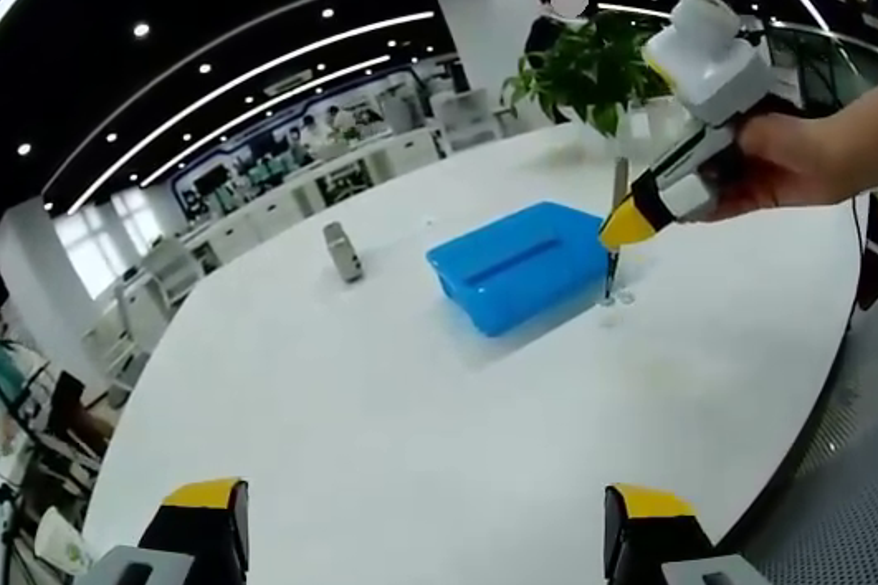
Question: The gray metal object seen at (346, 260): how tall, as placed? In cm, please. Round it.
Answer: Roughly 7 centimeters

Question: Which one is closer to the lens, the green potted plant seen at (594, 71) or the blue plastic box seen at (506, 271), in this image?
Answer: The blue plastic box

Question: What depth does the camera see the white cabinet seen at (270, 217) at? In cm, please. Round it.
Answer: Roughly 242 centimeters

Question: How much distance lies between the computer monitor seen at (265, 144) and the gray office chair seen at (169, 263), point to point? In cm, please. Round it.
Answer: Roughly 303 centimeters

